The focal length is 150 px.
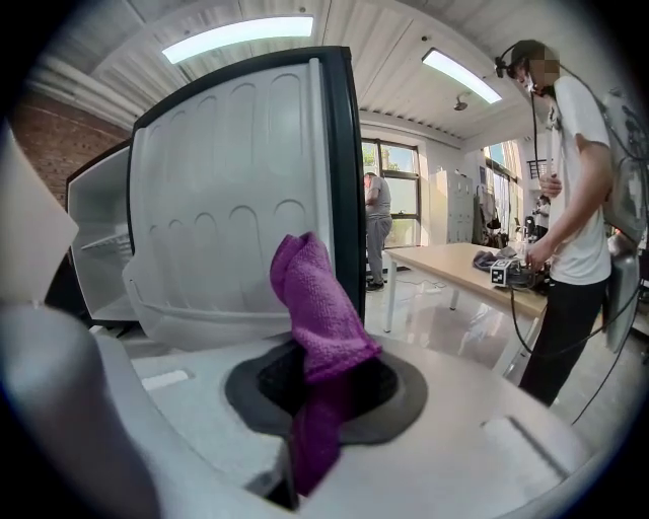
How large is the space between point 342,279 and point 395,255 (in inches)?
37.19

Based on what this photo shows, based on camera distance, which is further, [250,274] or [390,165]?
[390,165]

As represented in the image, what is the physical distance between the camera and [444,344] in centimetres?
101.5

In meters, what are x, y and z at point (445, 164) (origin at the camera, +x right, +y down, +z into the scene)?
(2.333, -1.822, 2.352)

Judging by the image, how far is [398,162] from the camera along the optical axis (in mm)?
2578

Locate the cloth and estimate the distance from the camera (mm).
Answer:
(315, 305), 89 mm

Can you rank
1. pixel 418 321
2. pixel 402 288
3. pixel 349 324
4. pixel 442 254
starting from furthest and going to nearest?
pixel 402 288, pixel 418 321, pixel 442 254, pixel 349 324

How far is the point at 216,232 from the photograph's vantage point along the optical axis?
0.524 ft

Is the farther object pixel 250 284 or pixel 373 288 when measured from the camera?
pixel 373 288

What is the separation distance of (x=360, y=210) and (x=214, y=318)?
24.3cm

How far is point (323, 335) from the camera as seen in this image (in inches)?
3.14

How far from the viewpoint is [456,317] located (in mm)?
1289

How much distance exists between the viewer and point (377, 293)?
198.4cm

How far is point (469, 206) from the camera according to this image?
2195 millimetres

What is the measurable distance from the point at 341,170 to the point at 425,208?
3.340 metres

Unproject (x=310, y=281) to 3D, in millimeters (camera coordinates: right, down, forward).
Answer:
(-11, 16, 96)

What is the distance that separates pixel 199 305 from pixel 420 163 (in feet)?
11.938

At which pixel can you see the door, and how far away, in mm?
[234, 224], 160 mm

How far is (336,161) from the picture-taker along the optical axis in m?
0.151
